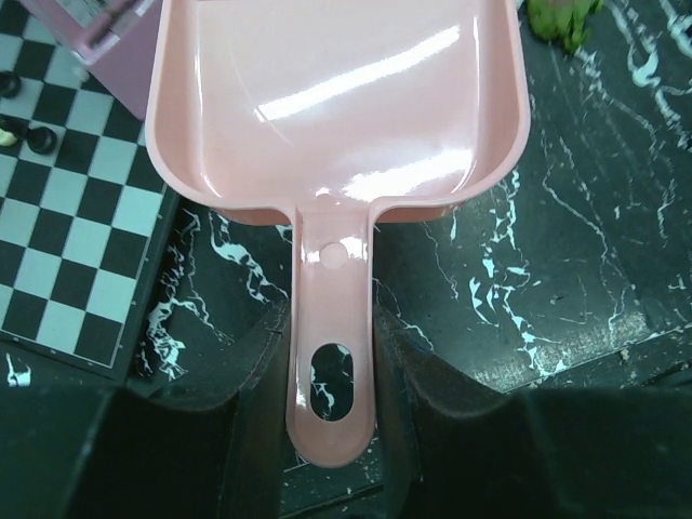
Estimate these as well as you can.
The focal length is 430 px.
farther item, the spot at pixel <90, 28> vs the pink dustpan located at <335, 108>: the spot at pixel <90, 28>
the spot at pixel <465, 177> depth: 17 cm
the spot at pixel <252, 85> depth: 18 cm
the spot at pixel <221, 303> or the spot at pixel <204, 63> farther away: the spot at pixel <221, 303>
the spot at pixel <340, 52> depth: 18 cm
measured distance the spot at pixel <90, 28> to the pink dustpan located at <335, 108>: 22 cm
